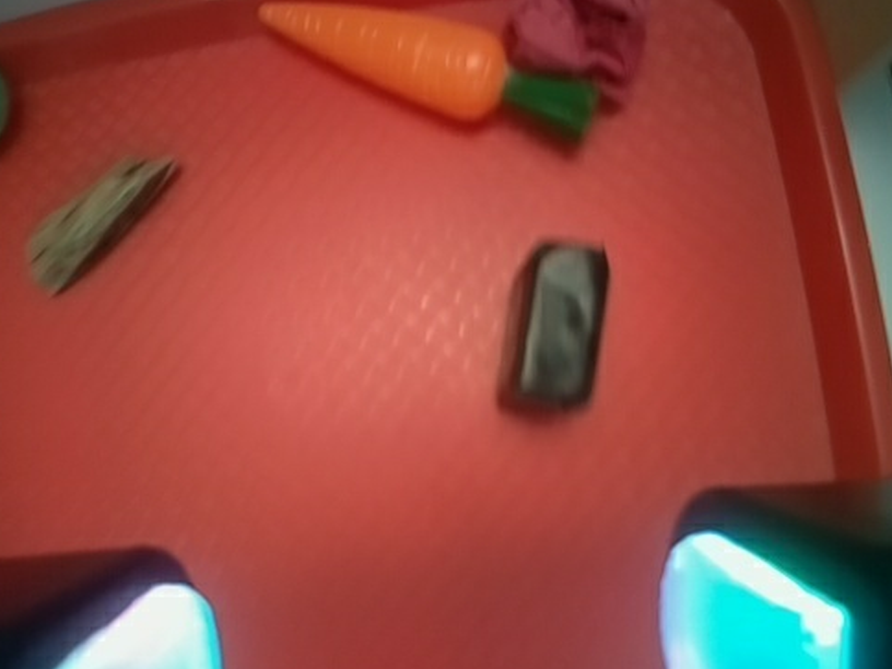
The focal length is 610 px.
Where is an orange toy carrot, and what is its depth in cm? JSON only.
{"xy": [410, 58], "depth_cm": 19.9}
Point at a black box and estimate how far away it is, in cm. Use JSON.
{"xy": [555, 325], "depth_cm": 17.1}
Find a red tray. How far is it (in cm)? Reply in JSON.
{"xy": [345, 472], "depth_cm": 20.8}
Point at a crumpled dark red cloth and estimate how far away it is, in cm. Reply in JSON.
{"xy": [585, 11], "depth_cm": 18.8}
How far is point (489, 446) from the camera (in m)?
0.207
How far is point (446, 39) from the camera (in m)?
0.196
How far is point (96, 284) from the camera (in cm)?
21.6
